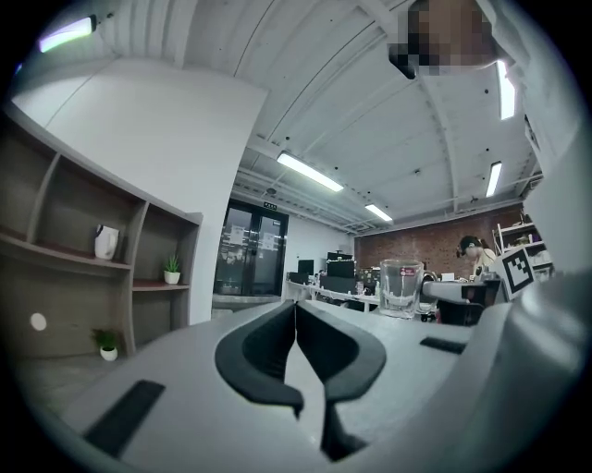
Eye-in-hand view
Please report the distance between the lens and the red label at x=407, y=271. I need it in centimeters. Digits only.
18

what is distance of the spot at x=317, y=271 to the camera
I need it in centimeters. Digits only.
444

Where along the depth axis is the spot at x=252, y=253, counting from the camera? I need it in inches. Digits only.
139

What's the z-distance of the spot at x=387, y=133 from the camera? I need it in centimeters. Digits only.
145

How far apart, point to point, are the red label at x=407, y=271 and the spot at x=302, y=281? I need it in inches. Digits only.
125

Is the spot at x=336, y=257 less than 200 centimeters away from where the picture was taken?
No.

